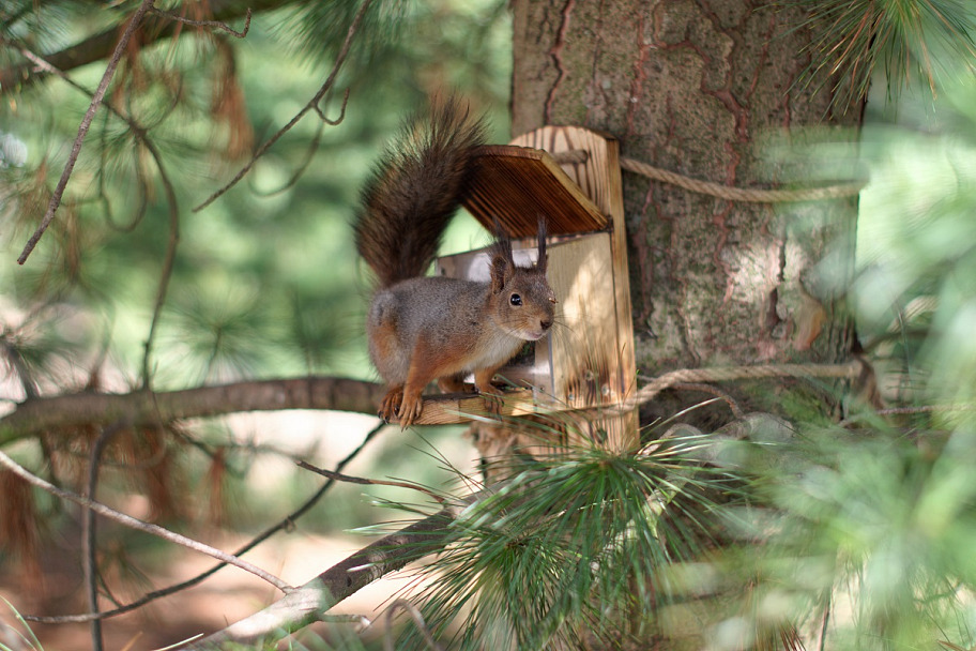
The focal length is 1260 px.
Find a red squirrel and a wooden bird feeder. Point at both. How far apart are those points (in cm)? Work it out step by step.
Red squirrel: pixel (438, 303), depth ≈ 122.7 cm
Wooden bird feeder: pixel (573, 270), depth ≈ 119.8 cm
Offset in the image plane ≈ 13.3 cm
Depth offset = 122.7 − 119.8 = 2.9 cm
Straight-line distance = √(offset in the image plane² + depth offset²) = √(13.3² + 2.9²) = 13.6 cm
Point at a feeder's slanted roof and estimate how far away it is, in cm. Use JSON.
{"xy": [528, 194], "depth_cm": 121.4}
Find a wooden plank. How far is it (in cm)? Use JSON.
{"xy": [612, 206], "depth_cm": 116.9}
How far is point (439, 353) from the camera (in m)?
1.204
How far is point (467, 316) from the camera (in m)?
1.194
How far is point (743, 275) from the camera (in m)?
1.206
